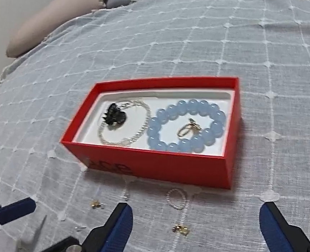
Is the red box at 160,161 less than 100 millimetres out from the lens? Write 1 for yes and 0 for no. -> 0
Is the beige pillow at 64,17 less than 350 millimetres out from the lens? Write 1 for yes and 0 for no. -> 0
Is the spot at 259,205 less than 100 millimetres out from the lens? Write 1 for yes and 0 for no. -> 0
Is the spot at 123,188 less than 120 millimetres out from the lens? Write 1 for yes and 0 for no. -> 0
